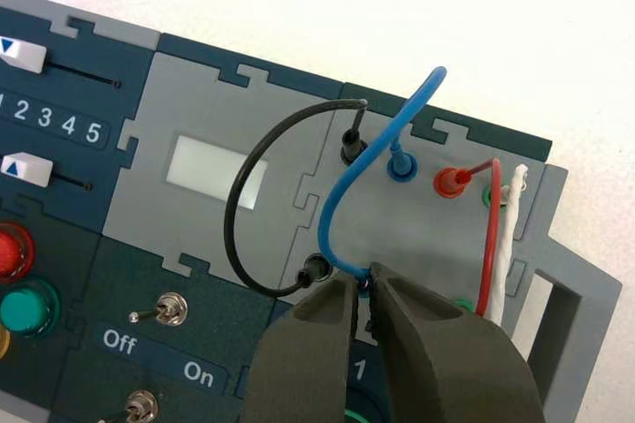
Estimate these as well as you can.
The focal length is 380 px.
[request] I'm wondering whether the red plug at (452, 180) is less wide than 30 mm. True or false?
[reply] true
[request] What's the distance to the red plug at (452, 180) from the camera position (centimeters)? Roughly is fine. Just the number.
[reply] 17
